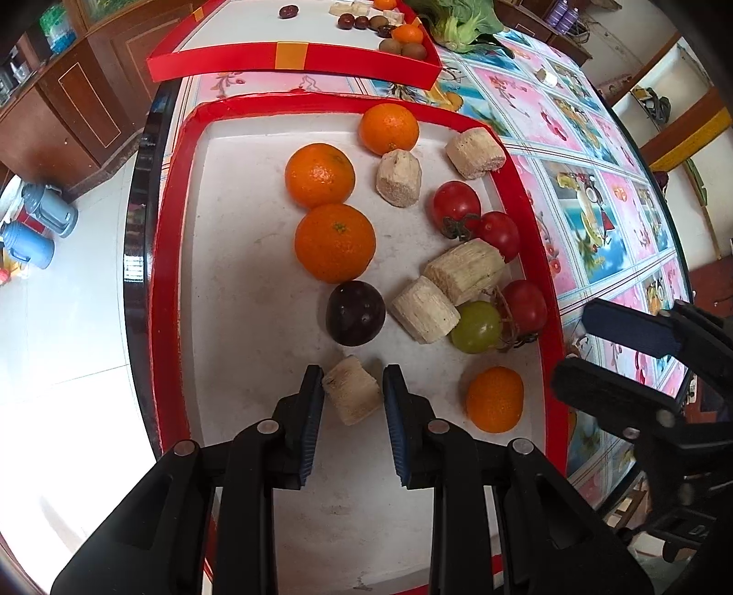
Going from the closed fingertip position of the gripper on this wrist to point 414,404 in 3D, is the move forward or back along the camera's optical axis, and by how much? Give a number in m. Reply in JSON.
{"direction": "back", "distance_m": 0.039}

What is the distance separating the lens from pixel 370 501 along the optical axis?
0.391 ft

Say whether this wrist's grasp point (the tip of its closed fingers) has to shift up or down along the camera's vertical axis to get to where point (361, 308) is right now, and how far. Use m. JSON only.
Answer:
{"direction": "up", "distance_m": 0.032}

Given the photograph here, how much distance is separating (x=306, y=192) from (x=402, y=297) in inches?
2.55

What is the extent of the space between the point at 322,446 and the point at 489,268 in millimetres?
120

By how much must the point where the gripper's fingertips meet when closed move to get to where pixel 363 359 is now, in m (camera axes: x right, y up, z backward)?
(0.006, 0.006, -0.004)

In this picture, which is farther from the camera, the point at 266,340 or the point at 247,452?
the point at 266,340

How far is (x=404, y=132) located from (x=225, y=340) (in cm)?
14.9

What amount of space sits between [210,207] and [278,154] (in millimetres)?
52

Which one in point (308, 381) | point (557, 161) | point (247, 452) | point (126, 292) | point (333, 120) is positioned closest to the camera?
point (247, 452)

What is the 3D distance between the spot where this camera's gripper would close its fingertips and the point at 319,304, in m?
0.037

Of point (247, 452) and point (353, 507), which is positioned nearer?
point (247, 452)

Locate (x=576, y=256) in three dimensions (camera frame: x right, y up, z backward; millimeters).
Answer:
(195, 38, -186)

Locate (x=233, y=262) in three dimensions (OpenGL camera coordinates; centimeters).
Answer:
(-6.0, 1.9, -13.3)

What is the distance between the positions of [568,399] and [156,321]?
0.161 meters

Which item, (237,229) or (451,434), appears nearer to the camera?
(451,434)

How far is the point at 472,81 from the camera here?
0.715 ft

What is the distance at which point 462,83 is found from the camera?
21.4cm

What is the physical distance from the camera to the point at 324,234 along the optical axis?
0.371 ft

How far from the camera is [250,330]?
128mm

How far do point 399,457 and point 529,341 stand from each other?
0.354 feet

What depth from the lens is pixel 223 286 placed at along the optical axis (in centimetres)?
13.0

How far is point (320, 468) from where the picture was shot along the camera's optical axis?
119mm

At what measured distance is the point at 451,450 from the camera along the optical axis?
0.066 metres

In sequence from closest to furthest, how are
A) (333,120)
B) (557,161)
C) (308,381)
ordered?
(308,381) < (333,120) < (557,161)

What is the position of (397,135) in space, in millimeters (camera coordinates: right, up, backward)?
(26, 95, -141)

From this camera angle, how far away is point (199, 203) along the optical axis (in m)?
0.136
